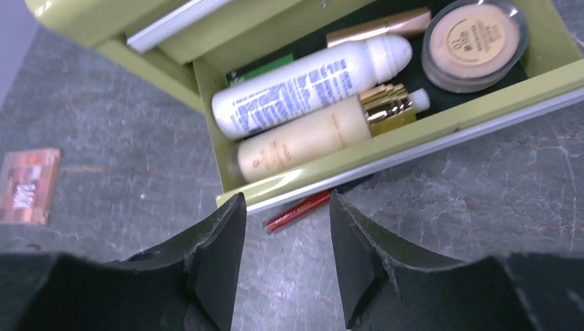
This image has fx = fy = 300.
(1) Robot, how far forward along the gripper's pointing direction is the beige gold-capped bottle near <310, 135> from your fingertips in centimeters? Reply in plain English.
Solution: 7.2 centimeters forward.
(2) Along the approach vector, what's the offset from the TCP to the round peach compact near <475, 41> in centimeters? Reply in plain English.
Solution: Something like 11.1 centimeters.
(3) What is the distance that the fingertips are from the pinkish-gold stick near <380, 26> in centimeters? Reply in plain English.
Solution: I'd put it at 16.3 centimeters.
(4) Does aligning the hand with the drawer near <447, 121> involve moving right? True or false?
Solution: true
